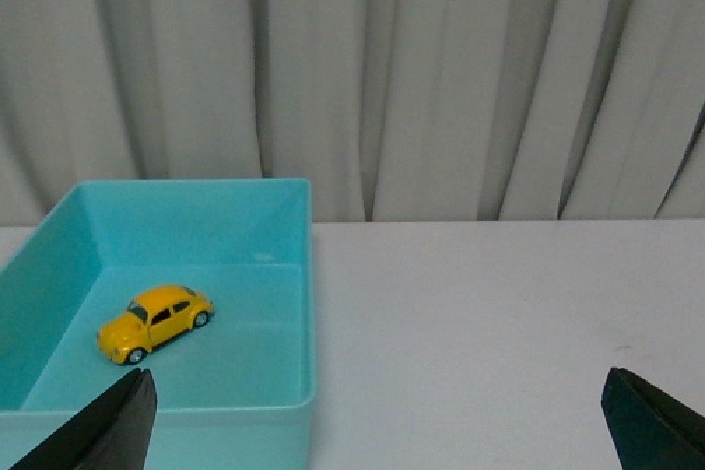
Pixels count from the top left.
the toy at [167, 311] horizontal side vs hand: left
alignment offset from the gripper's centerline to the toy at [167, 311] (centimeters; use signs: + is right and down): [-13.5, 20.3]
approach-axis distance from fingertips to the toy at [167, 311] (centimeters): 30.2
